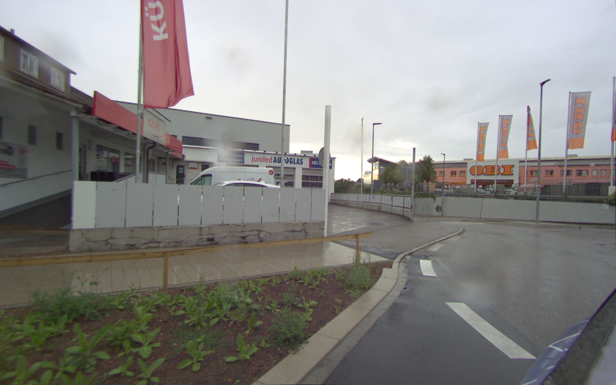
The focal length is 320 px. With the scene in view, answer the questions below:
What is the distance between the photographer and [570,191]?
2699 centimetres

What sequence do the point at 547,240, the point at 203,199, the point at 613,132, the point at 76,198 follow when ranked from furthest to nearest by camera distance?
1. the point at 613,132
2. the point at 547,240
3. the point at 203,199
4. the point at 76,198

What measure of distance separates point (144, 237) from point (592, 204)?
98.3ft

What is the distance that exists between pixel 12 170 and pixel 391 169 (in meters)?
65.4

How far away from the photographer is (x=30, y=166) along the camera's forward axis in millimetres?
10403

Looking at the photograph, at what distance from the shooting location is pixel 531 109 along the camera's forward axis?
30124 millimetres

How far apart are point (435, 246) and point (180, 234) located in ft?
22.8

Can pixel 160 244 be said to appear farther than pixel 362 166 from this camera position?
No

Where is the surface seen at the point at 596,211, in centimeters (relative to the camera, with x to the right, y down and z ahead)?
(2136, 157, 2326)

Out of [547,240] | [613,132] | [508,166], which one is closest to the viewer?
[547,240]

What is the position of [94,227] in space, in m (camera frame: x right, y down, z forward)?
(-4.18, 0.75, 6.35)

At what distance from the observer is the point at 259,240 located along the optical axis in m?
8.19

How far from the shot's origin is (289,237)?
8.69 meters

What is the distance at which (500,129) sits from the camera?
34.0 metres

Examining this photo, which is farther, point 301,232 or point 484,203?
point 484,203

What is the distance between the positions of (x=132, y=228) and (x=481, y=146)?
39.4 m

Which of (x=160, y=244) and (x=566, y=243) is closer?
(x=160, y=244)

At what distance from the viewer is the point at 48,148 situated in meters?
11.3

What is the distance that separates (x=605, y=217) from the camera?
22.6 m

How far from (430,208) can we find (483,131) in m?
13.5

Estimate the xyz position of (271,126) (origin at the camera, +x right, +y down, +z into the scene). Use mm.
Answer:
(-4844, -8926, 47143)

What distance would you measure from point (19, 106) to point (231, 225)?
799cm

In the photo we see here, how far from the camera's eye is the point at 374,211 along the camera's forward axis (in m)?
22.7
